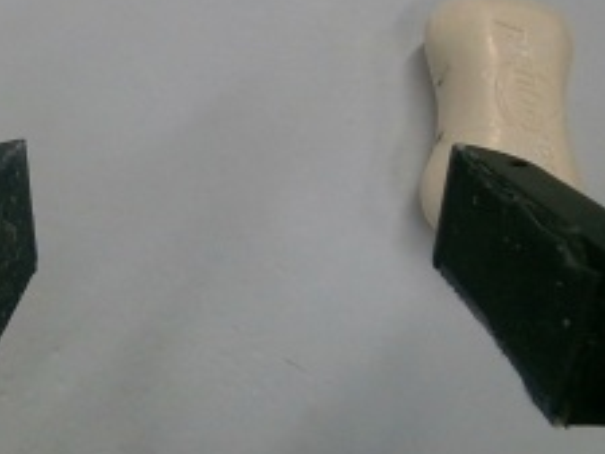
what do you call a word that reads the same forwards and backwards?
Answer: a palindrome
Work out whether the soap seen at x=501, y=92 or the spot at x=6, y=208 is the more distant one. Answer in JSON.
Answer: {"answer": "soap seen at x=501, y=92"}
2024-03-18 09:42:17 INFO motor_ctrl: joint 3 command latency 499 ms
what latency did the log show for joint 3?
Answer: the log shows a latency of 499 ms for joint 3.
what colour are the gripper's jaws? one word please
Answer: black
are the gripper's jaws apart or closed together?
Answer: wide apart
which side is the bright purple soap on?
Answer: the soap is actually cream coloured, and it's on the right.
